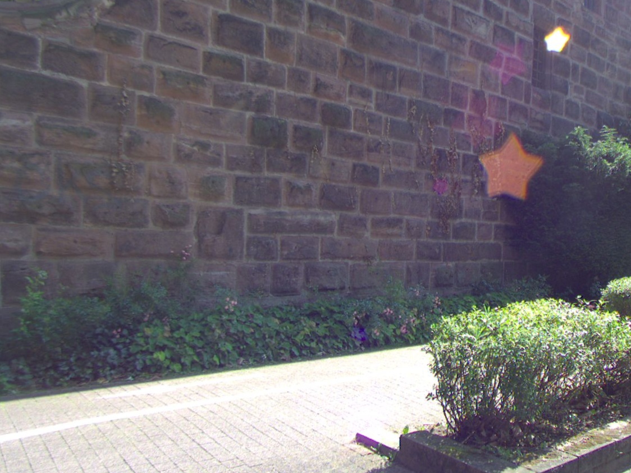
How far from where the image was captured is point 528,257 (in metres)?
10.9

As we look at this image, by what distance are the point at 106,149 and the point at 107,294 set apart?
63.5 inches

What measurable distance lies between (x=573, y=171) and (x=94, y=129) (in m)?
8.00

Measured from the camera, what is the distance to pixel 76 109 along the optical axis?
6712 millimetres

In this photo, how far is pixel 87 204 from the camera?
6776 mm

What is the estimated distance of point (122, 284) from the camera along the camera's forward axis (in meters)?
6.55

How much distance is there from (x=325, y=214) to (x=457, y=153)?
3094mm

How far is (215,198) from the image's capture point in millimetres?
7603

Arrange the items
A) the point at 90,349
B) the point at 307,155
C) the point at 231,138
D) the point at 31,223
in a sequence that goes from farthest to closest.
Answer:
the point at 307,155 → the point at 231,138 → the point at 31,223 → the point at 90,349

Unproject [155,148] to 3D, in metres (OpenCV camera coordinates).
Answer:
(-1.89, -1.01, 7.15)

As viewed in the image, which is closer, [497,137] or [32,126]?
[32,126]

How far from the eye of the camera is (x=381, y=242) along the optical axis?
30.0 ft

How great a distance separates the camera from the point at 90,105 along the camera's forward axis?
22.3 ft

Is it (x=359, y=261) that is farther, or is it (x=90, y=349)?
(x=359, y=261)

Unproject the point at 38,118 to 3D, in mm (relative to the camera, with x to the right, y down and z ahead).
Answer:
(-2917, -1210, 6510)

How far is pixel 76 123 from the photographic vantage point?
6714mm

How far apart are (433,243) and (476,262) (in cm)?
124

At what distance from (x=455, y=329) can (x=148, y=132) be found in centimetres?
479

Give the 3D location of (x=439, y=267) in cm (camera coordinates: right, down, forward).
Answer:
(224, 54, 981)

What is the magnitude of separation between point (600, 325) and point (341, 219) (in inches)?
202

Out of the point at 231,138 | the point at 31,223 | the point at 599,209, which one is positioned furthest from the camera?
the point at 599,209

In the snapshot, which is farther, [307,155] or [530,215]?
[530,215]

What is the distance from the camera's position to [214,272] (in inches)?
298
